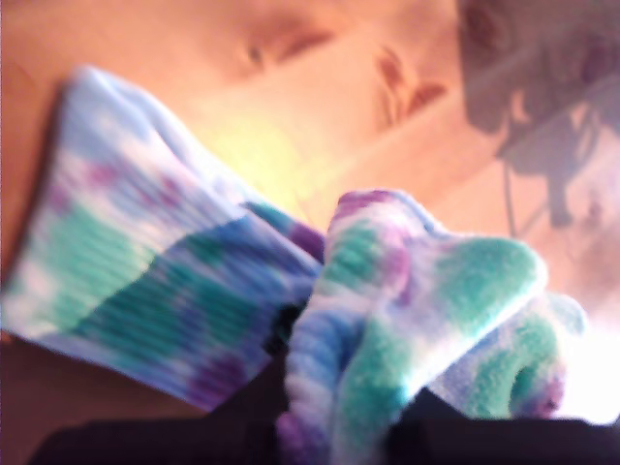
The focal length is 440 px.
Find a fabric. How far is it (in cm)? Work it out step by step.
Pixel: (158, 271)
Edges: (38, 204), (554, 411)
Size in pixels = √((554 − 38)² + (411 − 204)²) = 556 px
Actual size ≈ 17.7 cm
Distance = focal length × actual size / size in pixels = 440 × 17.7 / 556 = 14.0 cm
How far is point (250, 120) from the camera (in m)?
0.18
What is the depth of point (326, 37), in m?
0.19
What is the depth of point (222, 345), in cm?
15.6
